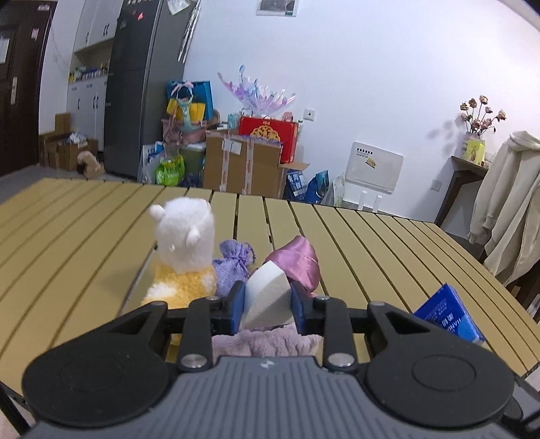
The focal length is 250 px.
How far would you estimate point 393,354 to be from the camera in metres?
0.057

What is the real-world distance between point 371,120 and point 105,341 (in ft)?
7.045

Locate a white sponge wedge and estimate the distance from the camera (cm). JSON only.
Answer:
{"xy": [266, 297], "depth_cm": 12.5}

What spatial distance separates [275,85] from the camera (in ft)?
6.276

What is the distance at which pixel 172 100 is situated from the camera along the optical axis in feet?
6.056

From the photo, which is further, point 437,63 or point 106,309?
point 437,63

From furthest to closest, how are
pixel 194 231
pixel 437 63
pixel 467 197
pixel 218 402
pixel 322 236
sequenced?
pixel 467 197, pixel 437 63, pixel 322 236, pixel 194 231, pixel 218 402

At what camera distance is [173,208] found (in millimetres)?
200

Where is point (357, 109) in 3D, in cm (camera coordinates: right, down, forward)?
(71.6, -94.0, 180.4)

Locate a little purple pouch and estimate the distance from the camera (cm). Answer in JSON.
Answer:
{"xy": [232, 266], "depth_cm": 29.6}

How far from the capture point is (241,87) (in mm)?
1885

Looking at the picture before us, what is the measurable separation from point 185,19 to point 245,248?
99.57 inches

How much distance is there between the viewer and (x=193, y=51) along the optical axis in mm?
1949

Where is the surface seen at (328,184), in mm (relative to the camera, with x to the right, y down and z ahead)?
(493, -340, 2052)

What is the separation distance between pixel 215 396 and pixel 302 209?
21.64 inches

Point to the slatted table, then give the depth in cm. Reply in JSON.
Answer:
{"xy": [372, 243], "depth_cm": 48.2}

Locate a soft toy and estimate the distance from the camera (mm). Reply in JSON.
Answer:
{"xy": [183, 252], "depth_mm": 203}

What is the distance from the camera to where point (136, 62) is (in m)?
1.573

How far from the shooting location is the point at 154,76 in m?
1.701

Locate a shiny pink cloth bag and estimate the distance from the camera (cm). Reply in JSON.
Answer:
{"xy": [300, 261], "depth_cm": 22.8}

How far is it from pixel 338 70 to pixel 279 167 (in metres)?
1.020

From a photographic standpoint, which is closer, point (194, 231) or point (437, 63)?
point (194, 231)
